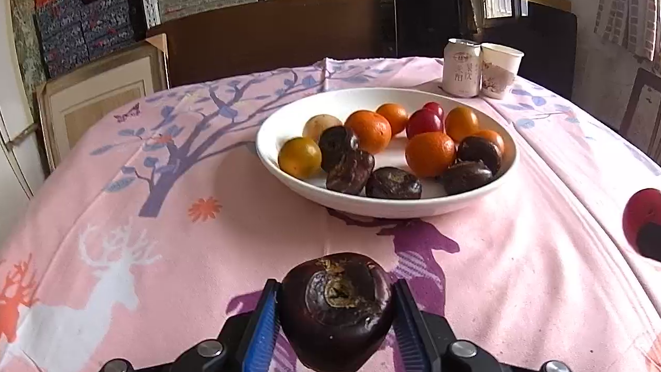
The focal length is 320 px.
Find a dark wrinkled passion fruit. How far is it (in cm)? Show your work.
Location: (336, 312)
Edges: (278, 317), (394, 310)
Size in the image = sqrt((394 - 278)**2 + (317 - 310)**2) = 116 px
Physical size ~ 4.0 cm
Depth = focal length * physical size / size in the image = 320 * 4.0 / 116 = 11.0 cm
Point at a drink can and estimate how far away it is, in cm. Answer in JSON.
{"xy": [462, 67], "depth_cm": 44.0}
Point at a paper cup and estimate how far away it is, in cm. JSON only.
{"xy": [500, 69], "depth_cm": 43.0}
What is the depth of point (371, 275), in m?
0.114
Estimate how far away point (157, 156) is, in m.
0.356
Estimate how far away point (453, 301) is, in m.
0.189
